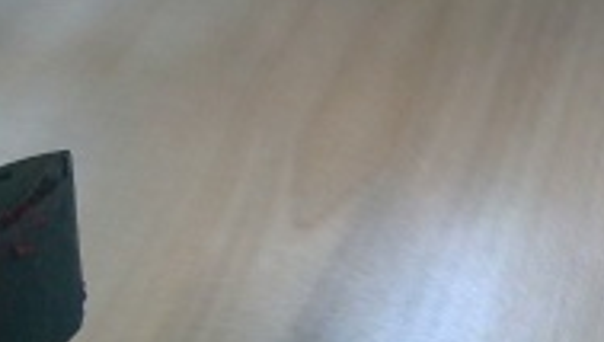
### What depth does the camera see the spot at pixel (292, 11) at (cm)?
18.4

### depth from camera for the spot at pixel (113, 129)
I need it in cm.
15.3

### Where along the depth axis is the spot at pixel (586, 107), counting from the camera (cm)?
19.7

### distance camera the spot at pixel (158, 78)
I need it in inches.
6.4

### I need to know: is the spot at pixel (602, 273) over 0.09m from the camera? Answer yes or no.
yes

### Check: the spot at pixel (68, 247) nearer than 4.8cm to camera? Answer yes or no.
no

